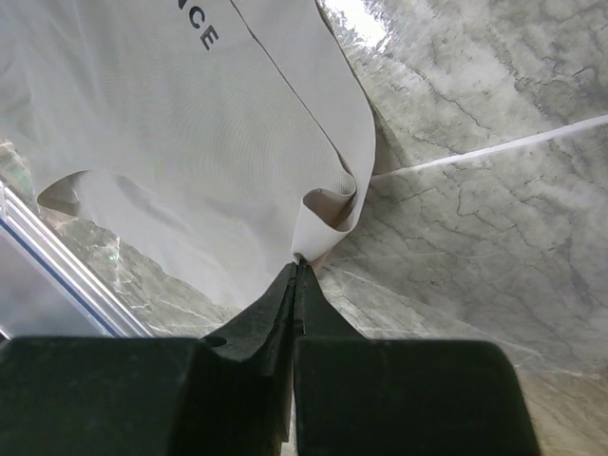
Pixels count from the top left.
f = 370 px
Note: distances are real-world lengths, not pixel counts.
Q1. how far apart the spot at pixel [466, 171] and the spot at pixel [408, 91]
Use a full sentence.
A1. The real-world distance between the spot at pixel [466, 171] and the spot at pixel [408, 91] is approximately 3.1 cm.

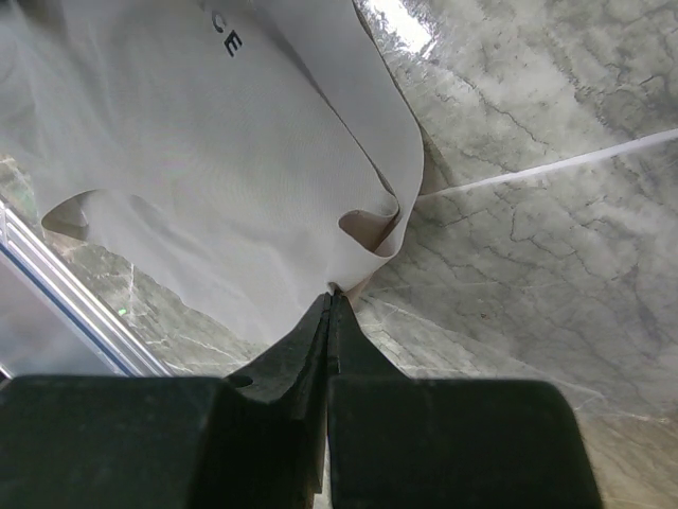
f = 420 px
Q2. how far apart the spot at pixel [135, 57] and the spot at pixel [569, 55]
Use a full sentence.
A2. The real-world distance between the spot at pixel [135, 57] and the spot at pixel [569, 55] is approximately 15.4 cm.

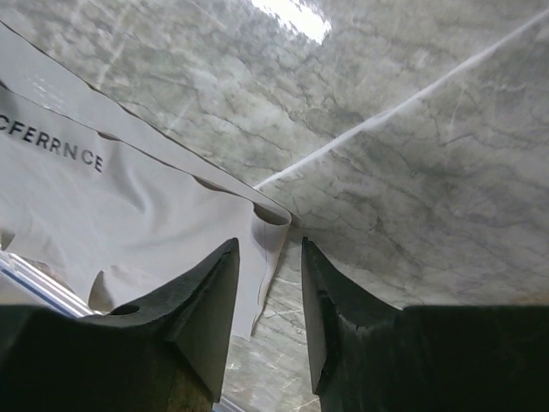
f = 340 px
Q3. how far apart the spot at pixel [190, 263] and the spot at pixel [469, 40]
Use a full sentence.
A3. The real-world distance between the spot at pixel [190, 263] and the spot at pixel [469, 40] is approximately 17.6 cm.

